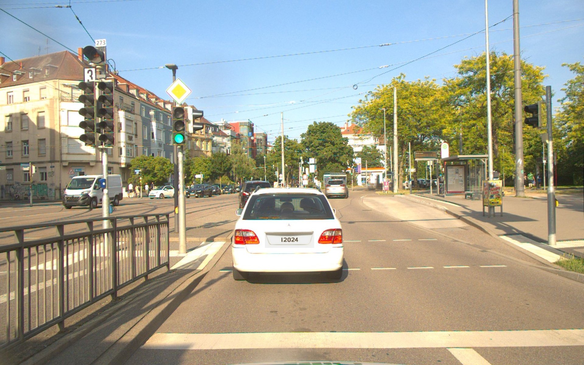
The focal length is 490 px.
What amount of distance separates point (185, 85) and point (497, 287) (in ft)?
24.6

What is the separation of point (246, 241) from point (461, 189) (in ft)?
89.5

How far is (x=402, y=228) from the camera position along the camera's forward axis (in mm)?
16142

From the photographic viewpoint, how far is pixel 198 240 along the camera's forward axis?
42.7 feet

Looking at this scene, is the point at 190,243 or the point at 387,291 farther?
the point at 190,243

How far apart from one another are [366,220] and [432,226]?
3.67 m

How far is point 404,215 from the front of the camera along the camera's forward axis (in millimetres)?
20913

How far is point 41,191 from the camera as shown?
62.3 metres

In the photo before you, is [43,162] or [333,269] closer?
[333,269]

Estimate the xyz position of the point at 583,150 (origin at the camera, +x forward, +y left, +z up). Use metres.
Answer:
(67.51, -39.39, 3.80)

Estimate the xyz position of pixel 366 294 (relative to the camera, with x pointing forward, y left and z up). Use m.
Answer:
(6.87, -0.97, -1.53)

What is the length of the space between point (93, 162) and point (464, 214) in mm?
54622

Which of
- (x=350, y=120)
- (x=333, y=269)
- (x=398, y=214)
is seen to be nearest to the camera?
(x=333, y=269)

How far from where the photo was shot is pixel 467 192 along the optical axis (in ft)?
98.0

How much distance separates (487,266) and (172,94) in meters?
7.38

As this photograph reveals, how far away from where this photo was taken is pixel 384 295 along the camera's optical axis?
6831 millimetres

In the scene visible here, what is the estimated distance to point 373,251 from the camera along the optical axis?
37.3 feet

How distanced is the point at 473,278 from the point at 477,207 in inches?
609

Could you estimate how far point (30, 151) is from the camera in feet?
207

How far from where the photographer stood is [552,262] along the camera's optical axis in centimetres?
916

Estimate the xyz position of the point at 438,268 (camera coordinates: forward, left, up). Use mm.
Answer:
(8903, -2564, -1529)

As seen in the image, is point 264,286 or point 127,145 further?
point 127,145

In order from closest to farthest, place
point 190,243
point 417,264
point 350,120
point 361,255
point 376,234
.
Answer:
point 417,264 < point 361,255 < point 190,243 < point 376,234 < point 350,120
